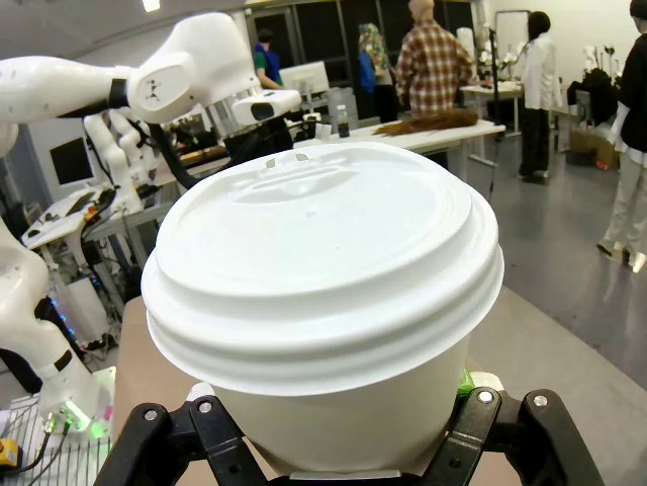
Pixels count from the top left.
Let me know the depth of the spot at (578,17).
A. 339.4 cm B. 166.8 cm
A. 339.4 cm
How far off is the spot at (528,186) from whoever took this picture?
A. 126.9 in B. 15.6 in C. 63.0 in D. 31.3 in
A. 126.9 in
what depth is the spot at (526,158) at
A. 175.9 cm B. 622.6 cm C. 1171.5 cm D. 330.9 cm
D. 330.9 cm
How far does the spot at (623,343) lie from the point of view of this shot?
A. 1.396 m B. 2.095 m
A. 1.396 m
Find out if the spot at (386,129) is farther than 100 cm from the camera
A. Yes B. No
A. Yes
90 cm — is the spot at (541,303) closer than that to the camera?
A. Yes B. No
B. No
